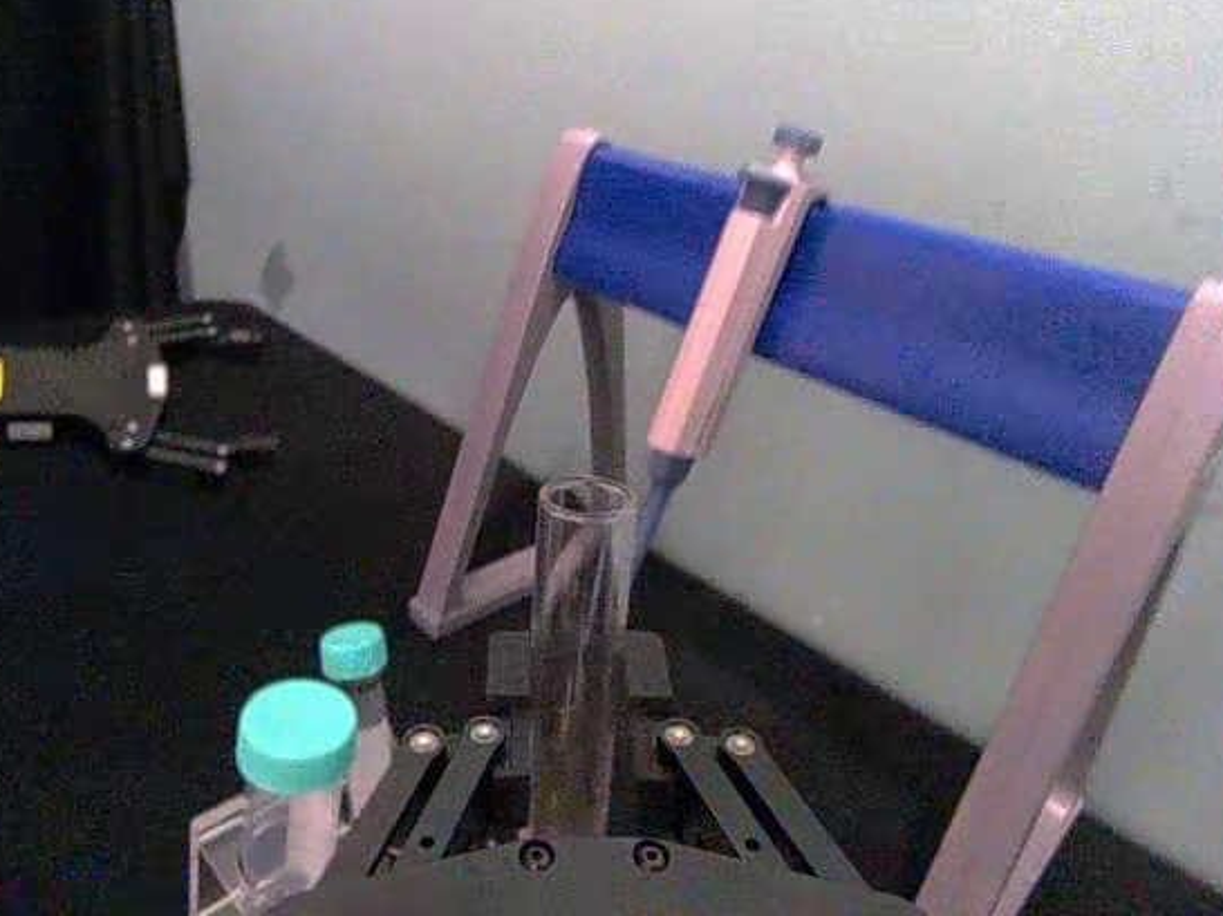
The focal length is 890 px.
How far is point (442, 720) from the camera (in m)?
0.438
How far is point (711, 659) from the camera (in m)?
0.500
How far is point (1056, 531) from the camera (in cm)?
41.8
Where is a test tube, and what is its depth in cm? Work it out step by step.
Pixel: (587, 693)
Edges: (531, 654), (623, 660)
Size in the image = sqrt((623 - 531)**2 + (660 - 654)**2) = 92 px
Real size ~ 1.5 cm
Distance from the camera = focal length * real size / size in the image = 890 * 1.5 / 92 = 14.5 cm
